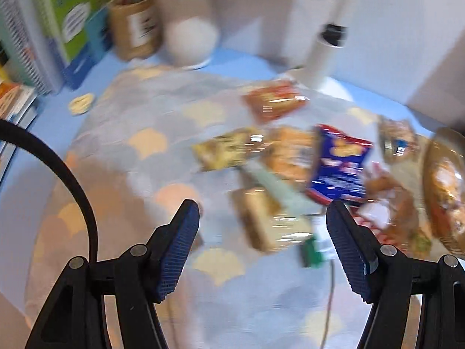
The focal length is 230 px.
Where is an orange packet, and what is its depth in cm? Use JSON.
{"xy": [276, 100], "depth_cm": 31.8}
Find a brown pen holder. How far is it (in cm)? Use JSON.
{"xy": [134, 25], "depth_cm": 32.6}
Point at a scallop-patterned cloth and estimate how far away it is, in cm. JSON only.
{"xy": [145, 141], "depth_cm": 29.0}
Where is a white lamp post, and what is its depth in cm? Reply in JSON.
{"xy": [343, 3], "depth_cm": 26.8}
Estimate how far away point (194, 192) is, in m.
0.271
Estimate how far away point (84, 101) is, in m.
0.302
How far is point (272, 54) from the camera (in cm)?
44.3
